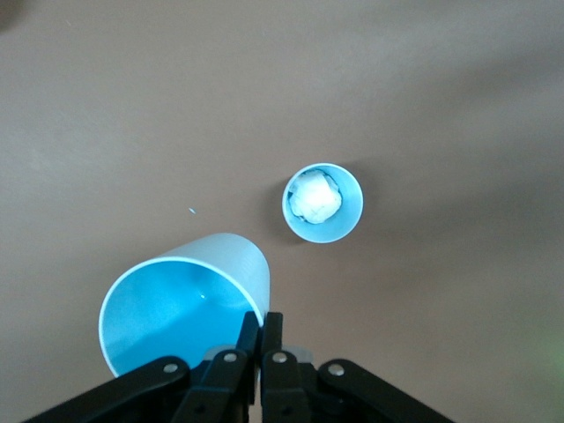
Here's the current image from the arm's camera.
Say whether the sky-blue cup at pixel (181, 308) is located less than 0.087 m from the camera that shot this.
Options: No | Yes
No
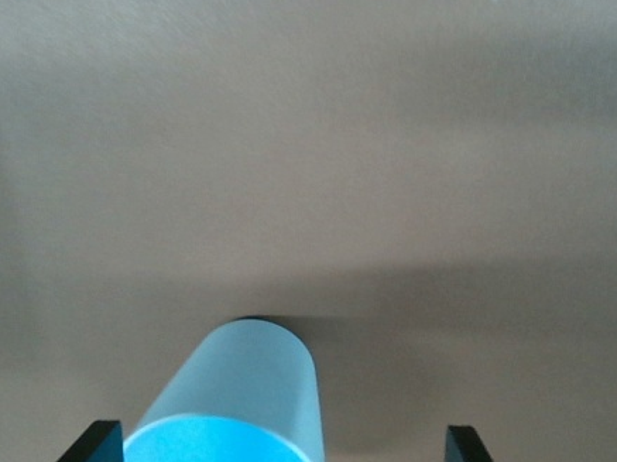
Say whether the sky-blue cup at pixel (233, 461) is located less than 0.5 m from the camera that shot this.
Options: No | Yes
Yes
